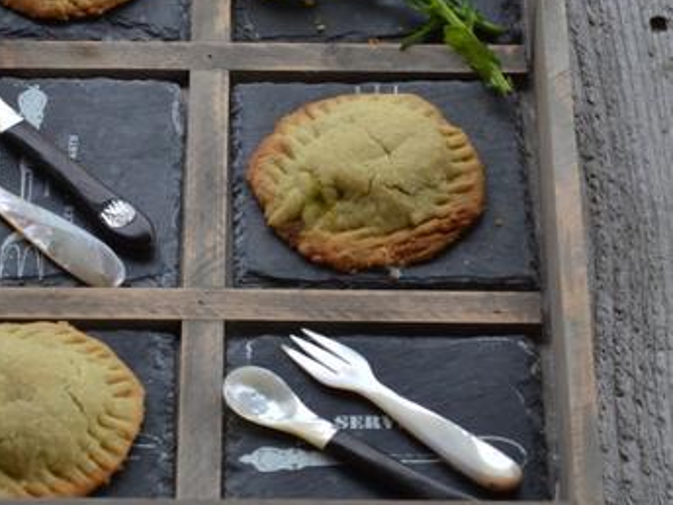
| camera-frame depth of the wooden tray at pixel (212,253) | 113.8 centimetres |
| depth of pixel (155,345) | 111.9 centimetres |
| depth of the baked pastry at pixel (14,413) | 108.6 centimetres |
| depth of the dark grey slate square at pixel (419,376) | 111.1 centimetres |
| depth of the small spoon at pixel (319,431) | 108.9 centimetres |
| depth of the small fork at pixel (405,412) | 109.4 centimetres |
